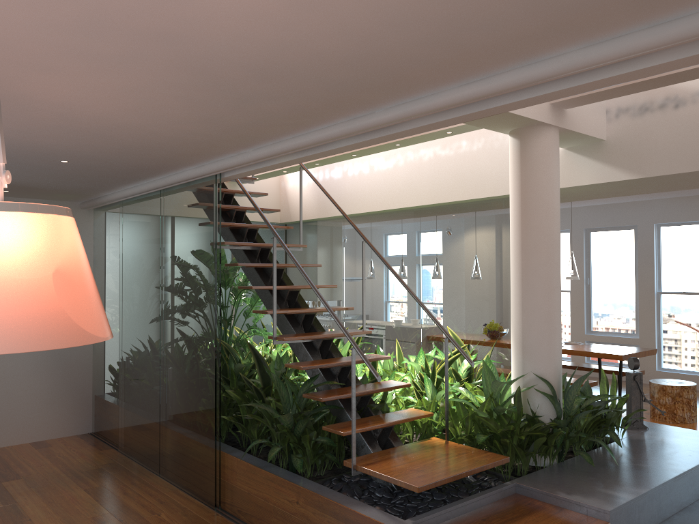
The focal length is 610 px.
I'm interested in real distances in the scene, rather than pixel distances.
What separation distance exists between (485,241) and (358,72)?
3.43 metres

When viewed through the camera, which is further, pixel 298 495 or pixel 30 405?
pixel 30 405

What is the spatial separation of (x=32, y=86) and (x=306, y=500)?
250cm

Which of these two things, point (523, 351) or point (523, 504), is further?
point (523, 351)

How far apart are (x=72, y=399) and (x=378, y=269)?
3379 millimetres

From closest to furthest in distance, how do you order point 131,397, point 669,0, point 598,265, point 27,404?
point 669,0
point 131,397
point 27,404
point 598,265

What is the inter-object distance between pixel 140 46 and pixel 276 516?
2.79 meters

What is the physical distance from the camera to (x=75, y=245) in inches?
41.3

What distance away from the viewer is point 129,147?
140 inches

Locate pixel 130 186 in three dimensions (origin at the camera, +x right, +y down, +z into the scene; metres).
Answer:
(-1.84, -0.64, 5.10)

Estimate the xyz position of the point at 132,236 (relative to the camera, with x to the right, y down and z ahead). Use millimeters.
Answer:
(-1907, -224, 5309)

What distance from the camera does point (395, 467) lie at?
131 inches

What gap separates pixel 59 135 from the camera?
3253 mm

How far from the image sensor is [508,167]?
509 cm

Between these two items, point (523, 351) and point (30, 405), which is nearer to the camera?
point (523, 351)

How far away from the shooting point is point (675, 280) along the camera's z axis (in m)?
8.66

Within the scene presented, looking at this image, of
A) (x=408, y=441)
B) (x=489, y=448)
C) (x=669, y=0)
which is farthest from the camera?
(x=408, y=441)

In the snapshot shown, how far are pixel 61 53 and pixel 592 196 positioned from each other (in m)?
4.44

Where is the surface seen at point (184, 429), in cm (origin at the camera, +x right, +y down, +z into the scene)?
(-122, 124, 446)

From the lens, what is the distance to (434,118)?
2.71 meters

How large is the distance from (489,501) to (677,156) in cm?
258

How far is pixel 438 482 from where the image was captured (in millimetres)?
3112

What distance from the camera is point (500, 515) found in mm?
3213
